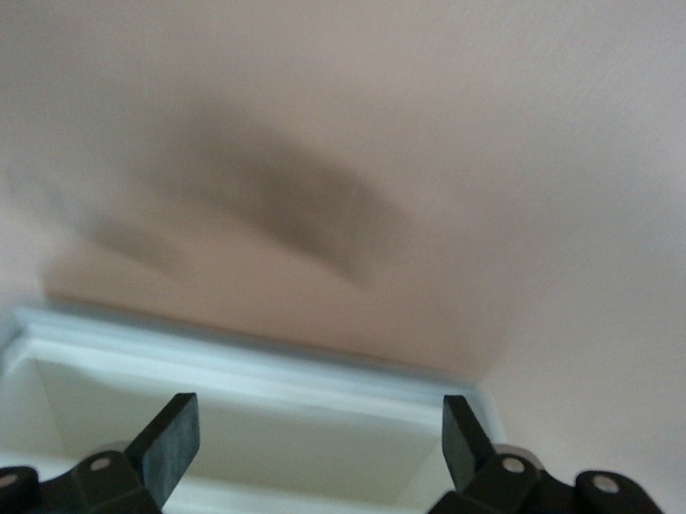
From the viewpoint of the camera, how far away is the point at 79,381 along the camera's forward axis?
0.774 ft

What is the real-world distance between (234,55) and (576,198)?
0.157 metres

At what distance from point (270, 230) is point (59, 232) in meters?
0.109

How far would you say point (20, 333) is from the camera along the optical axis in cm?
22.5

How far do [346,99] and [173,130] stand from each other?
0.075 m

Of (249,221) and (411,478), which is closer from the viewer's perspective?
(249,221)

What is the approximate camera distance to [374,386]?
248mm

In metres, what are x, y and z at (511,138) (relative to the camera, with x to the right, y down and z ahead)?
(0.069, -0.051, 0.171)

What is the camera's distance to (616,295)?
21.7cm

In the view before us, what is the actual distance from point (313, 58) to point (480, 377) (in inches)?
8.13

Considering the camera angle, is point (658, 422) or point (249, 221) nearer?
point (249, 221)

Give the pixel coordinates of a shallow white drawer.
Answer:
(247, 418)

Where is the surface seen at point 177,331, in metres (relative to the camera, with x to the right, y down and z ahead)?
(-0.101, 0.042, 0.247)

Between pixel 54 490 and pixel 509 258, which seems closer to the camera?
pixel 54 490

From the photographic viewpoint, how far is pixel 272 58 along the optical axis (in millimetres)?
158

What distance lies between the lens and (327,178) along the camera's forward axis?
0.186m

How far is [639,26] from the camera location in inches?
5.73

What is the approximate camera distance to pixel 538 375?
0.842ft
